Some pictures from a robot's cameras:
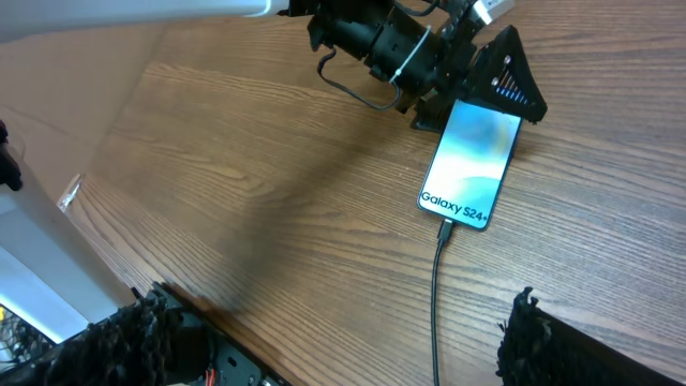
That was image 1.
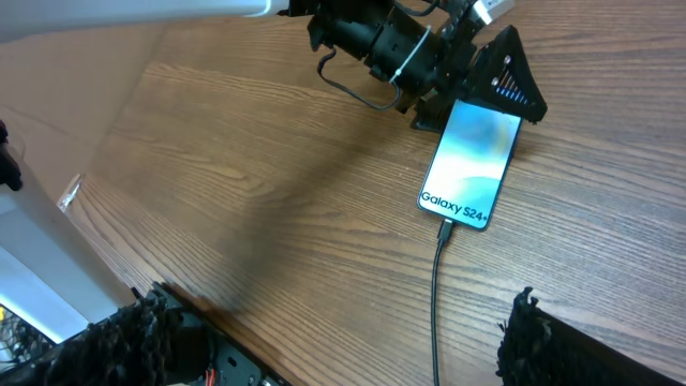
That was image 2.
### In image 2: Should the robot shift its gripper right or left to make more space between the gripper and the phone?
left

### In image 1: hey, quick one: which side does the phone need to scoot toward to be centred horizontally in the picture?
left

